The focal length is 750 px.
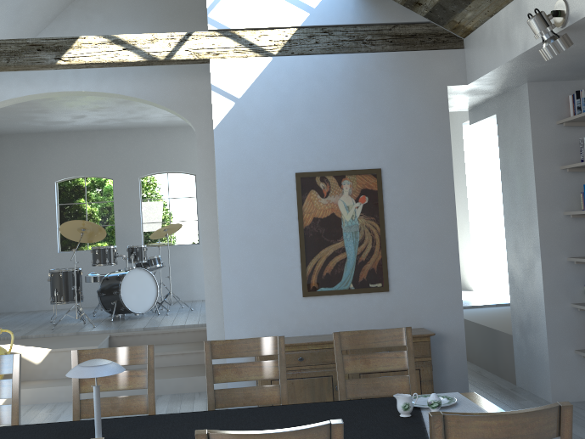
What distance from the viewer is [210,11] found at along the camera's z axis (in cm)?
632

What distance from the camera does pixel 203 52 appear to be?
6321mm

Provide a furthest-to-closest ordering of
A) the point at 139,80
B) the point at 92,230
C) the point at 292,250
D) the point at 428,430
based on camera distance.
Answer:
1. the point at 92,230
2. the point at 139,80
3. the point at 292,250
4. the point at 428,430

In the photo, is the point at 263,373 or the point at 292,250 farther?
the point at 292,250

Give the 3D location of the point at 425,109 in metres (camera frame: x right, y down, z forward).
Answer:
(1.15, -0.95, 6.49)

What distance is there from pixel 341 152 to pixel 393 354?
2.41m

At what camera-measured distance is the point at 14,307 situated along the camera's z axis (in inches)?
485

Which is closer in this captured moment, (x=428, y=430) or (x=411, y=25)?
(x=428, y=430)

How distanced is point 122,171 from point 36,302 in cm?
257

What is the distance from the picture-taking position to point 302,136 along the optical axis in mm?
6382

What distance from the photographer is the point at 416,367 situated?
240 inches

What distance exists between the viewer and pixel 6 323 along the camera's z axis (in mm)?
10655

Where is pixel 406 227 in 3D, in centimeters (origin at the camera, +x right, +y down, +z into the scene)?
(97, 6, 646)

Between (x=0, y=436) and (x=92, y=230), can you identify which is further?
(x=92, y=230)

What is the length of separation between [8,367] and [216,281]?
3.45m

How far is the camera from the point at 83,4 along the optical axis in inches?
294

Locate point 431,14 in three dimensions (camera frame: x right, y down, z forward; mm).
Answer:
(1182, -1746, 6367)

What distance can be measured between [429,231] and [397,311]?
0.73 metres

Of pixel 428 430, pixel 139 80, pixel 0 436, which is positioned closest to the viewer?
pixel 428 430

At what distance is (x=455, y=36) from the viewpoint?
6557mm

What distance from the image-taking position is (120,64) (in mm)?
6351

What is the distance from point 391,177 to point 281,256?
116 cm

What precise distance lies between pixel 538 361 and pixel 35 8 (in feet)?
18.3
